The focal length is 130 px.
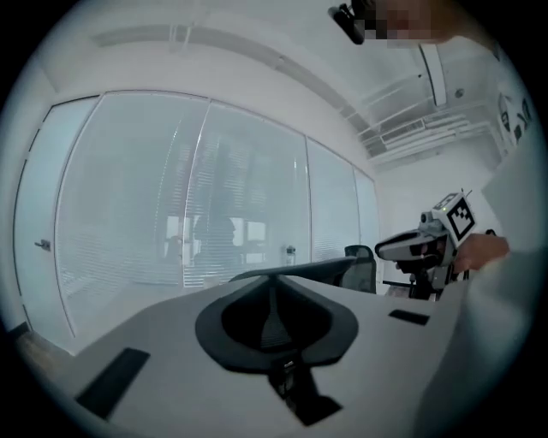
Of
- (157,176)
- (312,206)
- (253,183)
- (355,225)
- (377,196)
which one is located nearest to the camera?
(157,176)

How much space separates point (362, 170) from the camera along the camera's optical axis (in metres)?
2.174

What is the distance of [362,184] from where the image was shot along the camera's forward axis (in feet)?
6.840

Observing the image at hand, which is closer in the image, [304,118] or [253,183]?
[253,183]

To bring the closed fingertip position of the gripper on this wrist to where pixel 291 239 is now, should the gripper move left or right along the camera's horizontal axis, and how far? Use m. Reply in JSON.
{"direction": "right", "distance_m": 0.148}

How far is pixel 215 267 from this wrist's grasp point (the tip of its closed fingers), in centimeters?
80.9

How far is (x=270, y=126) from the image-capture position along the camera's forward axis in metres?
1.142

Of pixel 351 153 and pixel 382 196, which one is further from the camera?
pixel 382 196

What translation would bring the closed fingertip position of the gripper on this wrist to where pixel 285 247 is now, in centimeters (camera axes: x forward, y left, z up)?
(94.8, -9.3, -20.2)

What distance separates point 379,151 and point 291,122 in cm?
266.1

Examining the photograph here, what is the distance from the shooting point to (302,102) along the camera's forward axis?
1.506 m

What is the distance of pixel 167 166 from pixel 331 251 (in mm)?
1690

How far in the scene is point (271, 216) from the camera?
1.029 metres

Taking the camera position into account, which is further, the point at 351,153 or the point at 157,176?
the point at 351,153

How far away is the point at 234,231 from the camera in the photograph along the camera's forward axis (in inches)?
33.96

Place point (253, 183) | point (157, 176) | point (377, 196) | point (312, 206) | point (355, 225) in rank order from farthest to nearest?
1. point (377, 196)
2. point (355, 225)
3. point (312, 206)
4. point (253, 183)
5. point (157, 176)

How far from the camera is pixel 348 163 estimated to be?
1874 mm

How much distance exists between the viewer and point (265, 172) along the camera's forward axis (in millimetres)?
1048

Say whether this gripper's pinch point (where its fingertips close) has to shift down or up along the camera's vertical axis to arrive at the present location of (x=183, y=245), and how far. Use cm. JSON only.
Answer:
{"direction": "down", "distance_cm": 12.4}

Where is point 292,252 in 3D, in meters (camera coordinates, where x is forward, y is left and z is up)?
(1.086, -0.164, -0.308)

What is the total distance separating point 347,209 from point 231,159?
1571mm

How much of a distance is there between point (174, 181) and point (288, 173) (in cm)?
93.9

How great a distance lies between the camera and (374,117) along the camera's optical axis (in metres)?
1.818

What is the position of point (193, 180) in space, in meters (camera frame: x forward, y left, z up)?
(0.763, 0.528, 0.248)

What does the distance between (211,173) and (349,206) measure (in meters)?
1.769

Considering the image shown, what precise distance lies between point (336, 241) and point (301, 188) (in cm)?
77.7

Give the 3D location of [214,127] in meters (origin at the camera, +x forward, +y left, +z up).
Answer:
(0.862, 0.473, 0.719)
